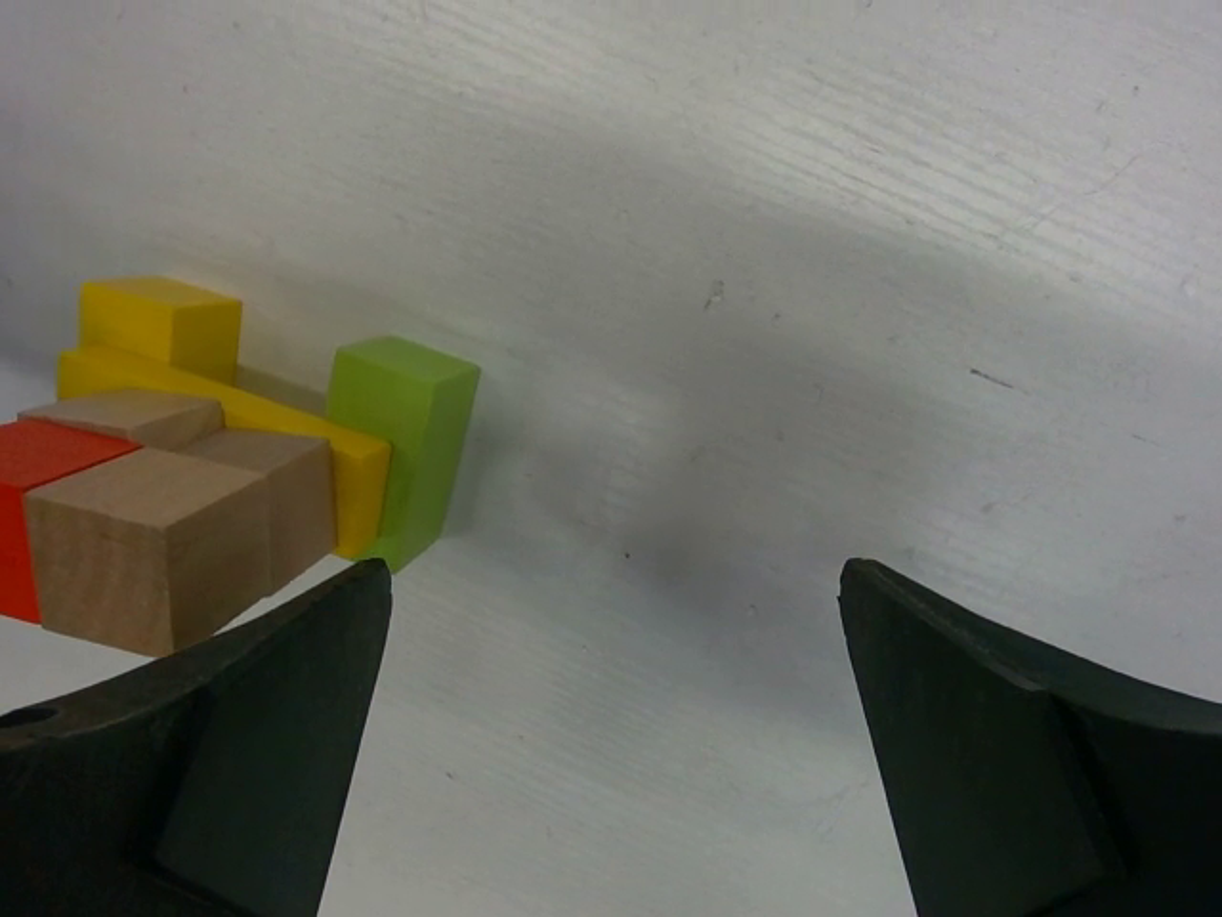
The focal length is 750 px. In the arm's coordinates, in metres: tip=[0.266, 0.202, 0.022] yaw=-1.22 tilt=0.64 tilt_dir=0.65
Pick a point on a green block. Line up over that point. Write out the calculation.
Green block: pixel (396, 390)
Where the gripper would land: (652, 505)
Offset right in the image ≈ -0.052 m
Offset up in the image ≈ 0.031 m
Image right, in the arm's axes = (cos(yaw), sin(yaw)) = (cos(-1.22), sin(-1.22)) = (0.344, -0.939)
Image up, in the arm's axes = (-sin(yaw), cos(yaw)) = (0.939, 0.344)
Move = offset right × image right + offset up × image up = -0.052 × (0.344, -0.939) + 0.031 × (0.939, 0.344) = (0.011, 0.059) m
New position = tip + move = (0.266, 0.202) + (0.011, 0.059) = (0.277, 0.261) m
Distance to move = √(0.011² + 0.059²) = 0.060 m
Lined up before the move (within 0.02 m)? 0.060 ≥ 0.02, so no
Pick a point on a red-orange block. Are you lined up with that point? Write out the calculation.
Red-orange block: pixel (41, 453)
Where the gripper would land: (652, 505)
Offset right in the image ≈ -0.090 m
Offset up in the image ≈ 0.027 m
Image right, in the arm's axes = (cos(yaw), sin(yaw)) = (cos(-1.22), sin(-1.22)) = (0.344, -0.939)
Image up, in the arm's axes = (-sin(yaw), cos(yaw)) = (0.939, 0.344)
Move = offset right × image right + offset up × image up = -0.090 × (0.344, -0.939) + 0.027 × (0.939, 0.344) = (-0.006, 0.094) m
New position = tip + move = (0.266, 0.202) + (-0.006, 0.094) = (0.260, 0.296) m
Distance to move = √((-0.006)² + 0.094²) = 0.094 m
Lined up (within 0.02 m)? 0.094 ≥ 0.02, so no
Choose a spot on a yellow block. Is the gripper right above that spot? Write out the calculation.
Yellow block: pixel (184, 325)
Where the gripper would land: (652, 505)
Offset right in the image ≈ -0.105 m
Offset up in the image ≈ 0.044 m
Image right, in the arm's axes = (cos(yaw), sin(yaw)) = (cos(-1.22), sin(-1.22)) = (0.344, -0.939)
Image up, in the arm's axes = (-sin(yaw), cos(yaw)) = (0.939, 0.344)
Move = offset right × image right + offset up × image up = -0.105 × (0.344, -0.939) + 0.044 × (0.939, 0.344) = (0.005, 0.114) m
New position = tip + move = (0.266, 0.202) + (0.005, 0.114) = (0.271, 0.316) m
Distance to move = √(0.005² + 0.114²) = 0.114 m
Lined up (within 0.02 m)? 0.114 ≥ 0.02, so no
